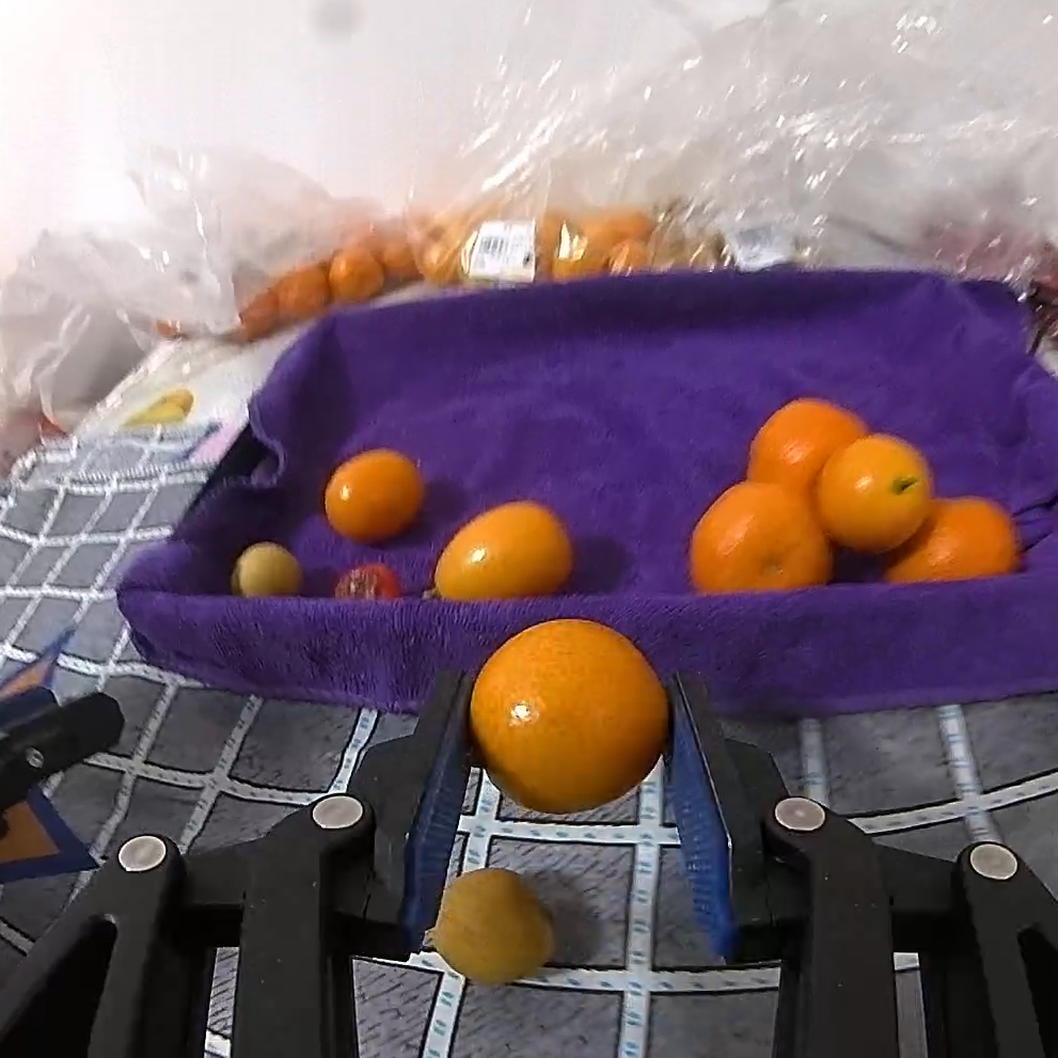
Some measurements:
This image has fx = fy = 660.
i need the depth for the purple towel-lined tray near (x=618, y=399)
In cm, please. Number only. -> 28.2
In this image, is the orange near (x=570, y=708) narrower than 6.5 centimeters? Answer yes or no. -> yes
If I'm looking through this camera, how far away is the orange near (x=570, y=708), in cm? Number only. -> 10.1
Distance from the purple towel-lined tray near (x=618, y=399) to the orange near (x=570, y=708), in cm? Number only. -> 20.0
